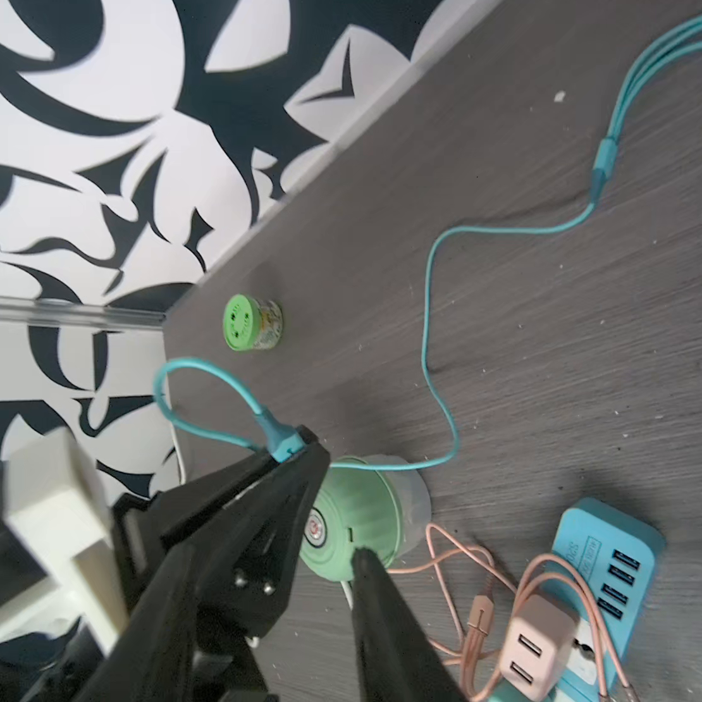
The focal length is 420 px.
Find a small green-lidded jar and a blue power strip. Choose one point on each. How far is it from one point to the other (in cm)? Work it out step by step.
Small green-lidded jar: pixel (251, 315), depth ≈ 52.1 cm
Blue power strip: pixel (609, 545), depth ≈ 25.9 cm
Gap in the image plane ≈ 27.9 cm
Depth gap = 52.1 - 25.9 = 26.2 cm
Distance = sqrt(gap in the image plane^2 + depth gap^2) = sqrt(27.9^2 + 26.2^2) = 38.3 cm
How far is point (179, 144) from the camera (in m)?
0.498
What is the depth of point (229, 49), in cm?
40.5
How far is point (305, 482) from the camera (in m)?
0.196
